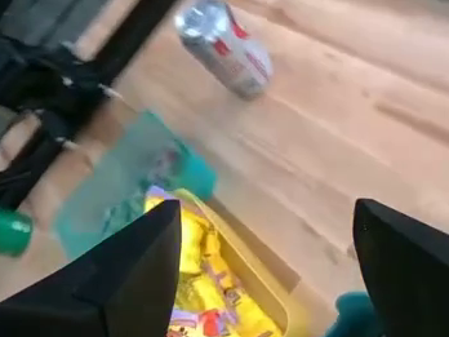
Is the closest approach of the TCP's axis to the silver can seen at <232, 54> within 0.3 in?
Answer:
Nope.
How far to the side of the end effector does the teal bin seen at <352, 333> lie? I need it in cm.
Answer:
Right by 8.1 cm.
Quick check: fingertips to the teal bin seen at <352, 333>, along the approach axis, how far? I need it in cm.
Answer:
Approximately 15.4 cm.
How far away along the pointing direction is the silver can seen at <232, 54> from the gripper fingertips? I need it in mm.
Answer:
Approximately 366 mm.
